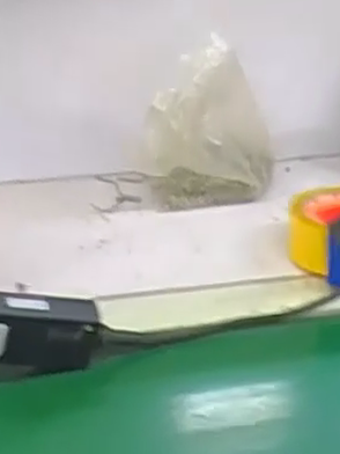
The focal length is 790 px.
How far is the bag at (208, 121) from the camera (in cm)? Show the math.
Edges: (212, 33), (212, 206)
Actual size ≈ 17.8 cm
Size in the image = 206 - 33 = 173 px
Depth = focal length · actual size / size in the image = 790 · 17.8 / 173 = 81.3 cm
